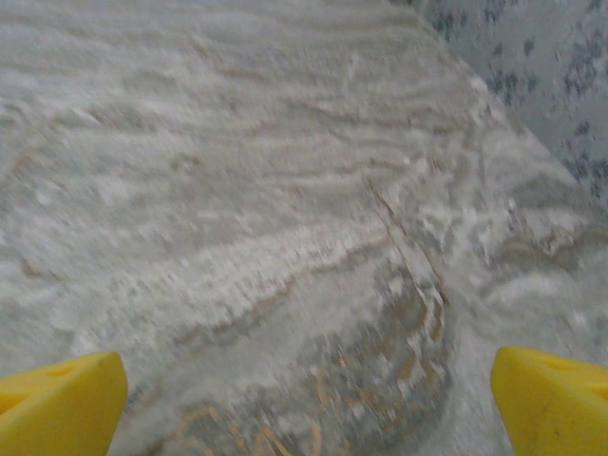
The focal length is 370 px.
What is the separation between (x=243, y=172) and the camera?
0.19 m

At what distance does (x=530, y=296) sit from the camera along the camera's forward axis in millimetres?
173

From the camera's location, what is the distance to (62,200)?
0.17 metres

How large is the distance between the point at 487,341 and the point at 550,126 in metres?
0.24

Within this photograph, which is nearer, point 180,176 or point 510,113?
point 180,176

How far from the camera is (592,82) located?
274 millimetres

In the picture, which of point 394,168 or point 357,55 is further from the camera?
point 357,55

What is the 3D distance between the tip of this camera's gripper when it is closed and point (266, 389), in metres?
0.05

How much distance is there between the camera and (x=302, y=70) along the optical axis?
0.857ft

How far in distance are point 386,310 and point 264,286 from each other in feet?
0.17

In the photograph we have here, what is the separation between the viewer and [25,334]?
0.13 meters

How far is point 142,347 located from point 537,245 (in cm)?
19.4

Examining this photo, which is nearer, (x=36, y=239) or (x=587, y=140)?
(x=36, y=239)

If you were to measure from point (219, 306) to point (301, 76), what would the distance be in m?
0.18

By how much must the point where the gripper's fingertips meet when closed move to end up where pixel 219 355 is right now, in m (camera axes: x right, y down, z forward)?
(-0.032, 0.011, 0.043)

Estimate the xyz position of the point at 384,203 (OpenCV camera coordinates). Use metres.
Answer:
(0.041, -0.013, 0.195)

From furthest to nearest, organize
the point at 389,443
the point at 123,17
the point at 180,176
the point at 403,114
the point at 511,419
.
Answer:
the point at 123,17
the point at 403,114
the point at 180,176
the point at 389,443
the point at 511,419

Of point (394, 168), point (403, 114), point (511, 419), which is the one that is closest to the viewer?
point (511, 419)

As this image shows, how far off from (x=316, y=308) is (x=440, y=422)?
0.06 m

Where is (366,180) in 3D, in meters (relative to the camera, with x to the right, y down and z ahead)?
(0.033, -0.027, 0.204)

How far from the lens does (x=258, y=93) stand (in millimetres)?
237

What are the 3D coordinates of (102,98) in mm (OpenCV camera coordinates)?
(-117, -75, 212)

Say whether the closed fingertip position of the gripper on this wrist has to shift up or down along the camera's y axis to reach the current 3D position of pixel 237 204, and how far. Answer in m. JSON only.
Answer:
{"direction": "up", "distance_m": 0.047}

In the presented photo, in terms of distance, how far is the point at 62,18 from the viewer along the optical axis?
0.838 ft

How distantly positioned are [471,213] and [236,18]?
23.5 cm

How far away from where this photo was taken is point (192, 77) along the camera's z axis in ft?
0.78

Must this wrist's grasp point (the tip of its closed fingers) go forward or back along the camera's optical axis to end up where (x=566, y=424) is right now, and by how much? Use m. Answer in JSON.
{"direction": "back", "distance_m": 0.024}
